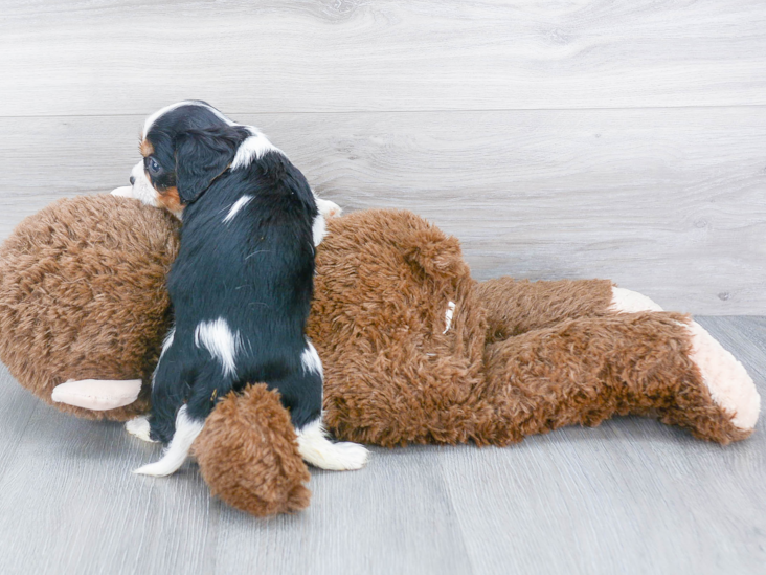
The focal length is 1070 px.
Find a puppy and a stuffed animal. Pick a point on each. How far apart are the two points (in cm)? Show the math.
Puppy: at (233, 280), depth ~ 75.4 cm
Stuffed animal: at (362, 341), depth ~ 81.4 cm
Difference in the image plane ~ 10.8 cm
Depth difference = 81.4 - 75.4 = 6.0 cm
Straight-line distance = sqrt(difference in the image plane**2 + depth difference**2) = sqrt(10.8**2 + 6.0**2) = 12.4 cm
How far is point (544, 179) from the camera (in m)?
0.961
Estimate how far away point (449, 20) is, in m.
0.915
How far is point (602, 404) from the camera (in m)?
0.799
